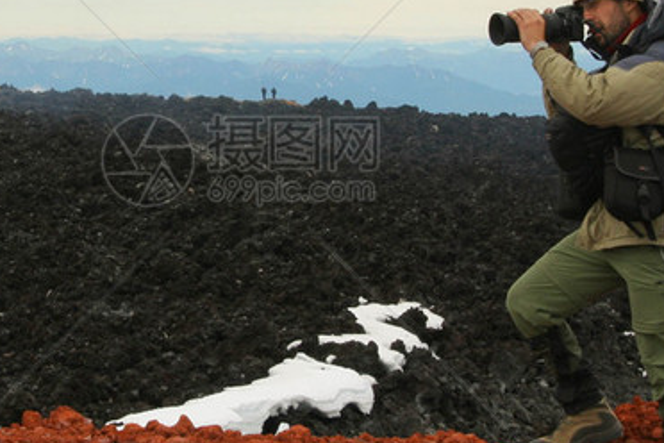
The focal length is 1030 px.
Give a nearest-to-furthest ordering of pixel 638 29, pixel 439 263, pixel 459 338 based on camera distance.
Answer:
pixel 638 29 → pixel 459 338 → pixel 439 263

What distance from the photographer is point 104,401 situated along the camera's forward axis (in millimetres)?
7050

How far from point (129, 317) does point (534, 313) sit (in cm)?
416

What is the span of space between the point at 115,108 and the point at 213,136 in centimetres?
441

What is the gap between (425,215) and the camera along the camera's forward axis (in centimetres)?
1175

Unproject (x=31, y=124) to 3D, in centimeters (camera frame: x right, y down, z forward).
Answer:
(-384, -124, 1281)

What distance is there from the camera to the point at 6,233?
960 cm

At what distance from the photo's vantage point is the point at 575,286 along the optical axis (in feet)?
16.1

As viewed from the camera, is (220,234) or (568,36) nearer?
(568,36)

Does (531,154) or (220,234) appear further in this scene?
(531,154)

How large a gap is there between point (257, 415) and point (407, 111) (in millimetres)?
14720

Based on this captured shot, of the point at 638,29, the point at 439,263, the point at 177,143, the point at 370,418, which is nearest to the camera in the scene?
the point at 638,29

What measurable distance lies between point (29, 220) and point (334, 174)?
4535 millimetres

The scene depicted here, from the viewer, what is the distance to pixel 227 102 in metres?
20.0

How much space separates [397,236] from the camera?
430 inches

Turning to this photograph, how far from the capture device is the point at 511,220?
12.0 meters

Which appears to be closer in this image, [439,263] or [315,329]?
[315,329]

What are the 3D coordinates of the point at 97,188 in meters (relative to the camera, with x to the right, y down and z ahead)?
(-2.54, -0.35, 10.93)

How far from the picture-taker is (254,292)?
900 centimetres

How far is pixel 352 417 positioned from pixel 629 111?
3.42m

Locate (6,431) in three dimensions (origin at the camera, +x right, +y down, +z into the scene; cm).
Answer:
(-142, 91, 443)

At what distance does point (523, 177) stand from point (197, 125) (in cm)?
536

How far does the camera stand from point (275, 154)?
14128 mm
